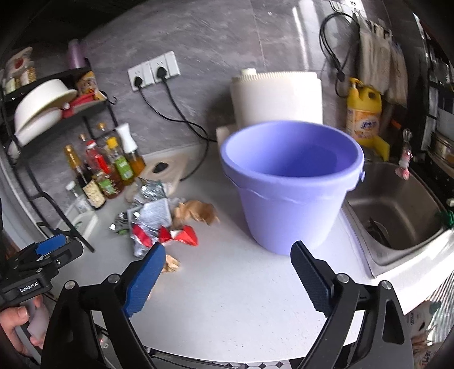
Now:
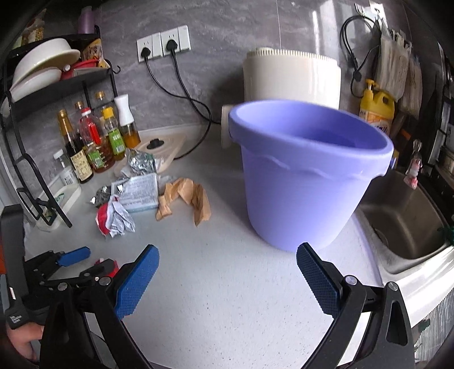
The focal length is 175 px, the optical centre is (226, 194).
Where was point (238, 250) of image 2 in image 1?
[243, 257]
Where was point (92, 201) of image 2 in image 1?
[112, 228]
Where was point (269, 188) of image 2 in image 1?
[258, 210]
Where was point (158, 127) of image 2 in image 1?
[160, 149]
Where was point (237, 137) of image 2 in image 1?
[228, 174]
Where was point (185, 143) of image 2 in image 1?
[188, 164]
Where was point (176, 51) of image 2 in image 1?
[166, 77]
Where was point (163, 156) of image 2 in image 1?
[169, 180]
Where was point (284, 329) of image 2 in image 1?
[284, 318]
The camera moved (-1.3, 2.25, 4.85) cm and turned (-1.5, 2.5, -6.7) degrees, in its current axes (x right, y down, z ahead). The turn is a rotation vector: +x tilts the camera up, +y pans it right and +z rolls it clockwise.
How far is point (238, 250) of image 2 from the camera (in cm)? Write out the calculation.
In image 1: (243, 257)
Lens distortion: small
With the camera's turn undone = (243, 257) rotated by (1.5, -2.5, 6.7) degrees = (228, 253)
Shift in x = 228 - 238 = -10 px
Pixels from centre = 228 - 226 = 2 px
Depth = (focal length × move right - pixels from centre × move ahead) / shift = (175 × (-1.3) - 2 × 4.85) / (-10) = (-227.5 - 9.7) / (-10) = -237.2 / (-10) = 23.7 cm
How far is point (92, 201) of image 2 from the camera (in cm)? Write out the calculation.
In image 1: (112, 228)
Lens distortion: too large to triangulate
Depth ≈ 29.0 cm
